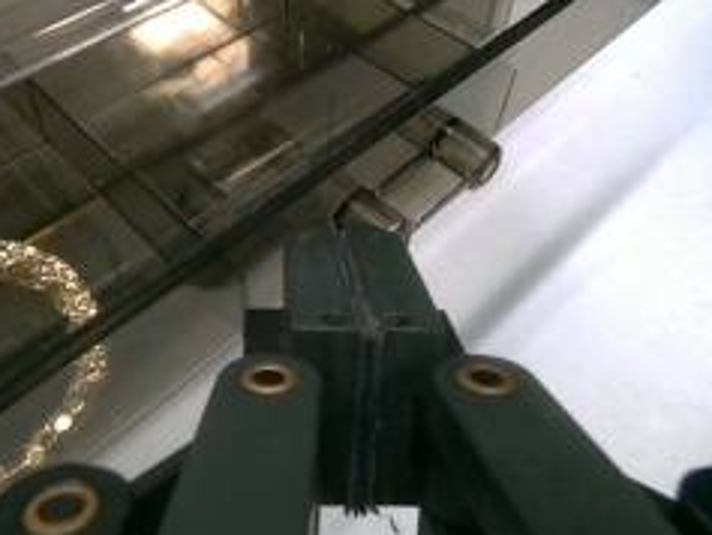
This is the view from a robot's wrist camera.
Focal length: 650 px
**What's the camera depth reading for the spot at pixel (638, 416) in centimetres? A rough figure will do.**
19 cm

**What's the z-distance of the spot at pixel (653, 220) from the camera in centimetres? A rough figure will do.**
24 cm

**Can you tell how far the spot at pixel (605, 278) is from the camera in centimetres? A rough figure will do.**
22 cm

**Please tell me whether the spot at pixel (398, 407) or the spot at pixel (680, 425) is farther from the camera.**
the spot at pixel (680, 425)

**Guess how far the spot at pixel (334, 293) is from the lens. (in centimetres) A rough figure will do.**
9 cm

